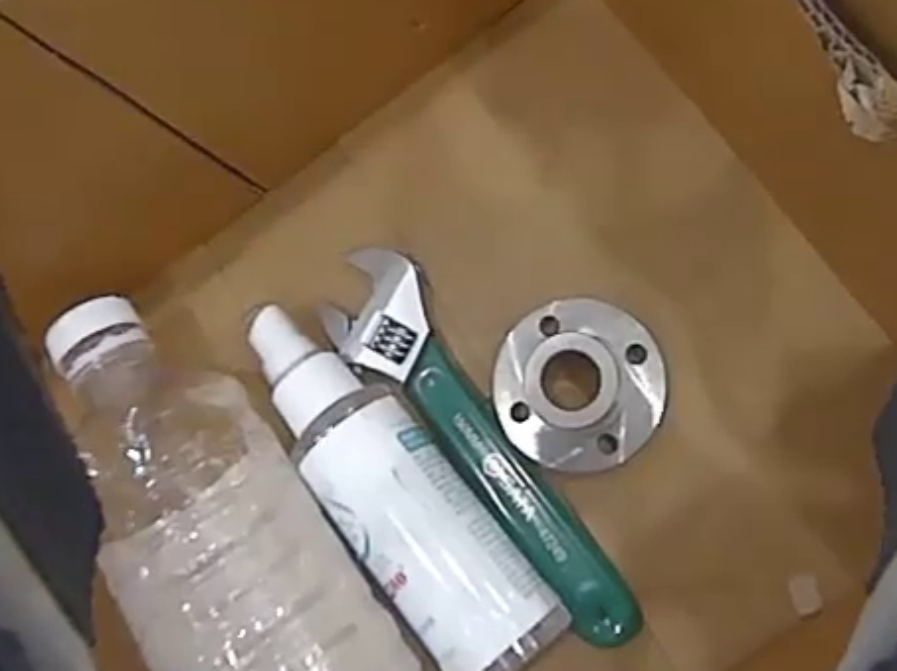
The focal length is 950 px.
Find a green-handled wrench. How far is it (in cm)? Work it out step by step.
Pixel: (389, 337)
Opposite edges: (368, 295), (598, 644)
Apparent span = √((598 − 368)² + (644 − 295)²) = 418 px
True span ≈ 13.5 cm
Distance from the camera = focal length × true span / apparent span = 950 × 13.5 / 418 = 30.7 cm
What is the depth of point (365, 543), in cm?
28.4
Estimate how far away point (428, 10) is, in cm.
32.0
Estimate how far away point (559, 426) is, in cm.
29.6
